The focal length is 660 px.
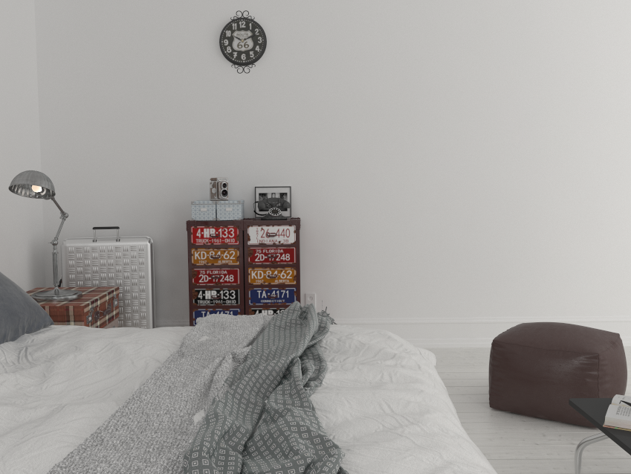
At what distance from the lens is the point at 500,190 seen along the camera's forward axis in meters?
4.65

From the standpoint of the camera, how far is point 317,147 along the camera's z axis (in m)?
4.61

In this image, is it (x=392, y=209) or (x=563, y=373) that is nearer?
(x=563, y=373)

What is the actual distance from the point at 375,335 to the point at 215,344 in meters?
0.74

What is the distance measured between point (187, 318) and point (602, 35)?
3.49 meters

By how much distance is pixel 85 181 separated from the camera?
4.60 m

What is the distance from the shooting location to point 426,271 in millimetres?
4686

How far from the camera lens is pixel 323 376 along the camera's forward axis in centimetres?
215

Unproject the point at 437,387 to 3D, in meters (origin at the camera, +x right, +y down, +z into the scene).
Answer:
(0.42, 0.52, 2.29)

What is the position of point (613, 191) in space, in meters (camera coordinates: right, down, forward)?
(2.07, -0.32, 4.66)

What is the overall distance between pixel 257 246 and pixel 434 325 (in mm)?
1392

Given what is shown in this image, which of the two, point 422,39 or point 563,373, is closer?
point 563,373

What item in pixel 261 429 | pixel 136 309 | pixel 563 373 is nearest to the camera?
pixel 261 429

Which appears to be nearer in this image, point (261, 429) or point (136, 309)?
point (261, 429)

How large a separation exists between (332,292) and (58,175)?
2.11m

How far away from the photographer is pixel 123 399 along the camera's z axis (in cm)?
195

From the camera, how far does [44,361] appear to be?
2324 mm

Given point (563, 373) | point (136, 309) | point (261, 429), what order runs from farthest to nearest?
point (136, 309) → point (563, 373) → point (261, 429)

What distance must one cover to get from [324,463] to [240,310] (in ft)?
10.5

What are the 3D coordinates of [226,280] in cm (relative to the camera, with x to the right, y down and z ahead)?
(-60, 29, 438)

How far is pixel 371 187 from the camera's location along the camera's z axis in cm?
463

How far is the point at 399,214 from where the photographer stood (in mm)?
4651

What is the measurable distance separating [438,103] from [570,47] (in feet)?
3.18
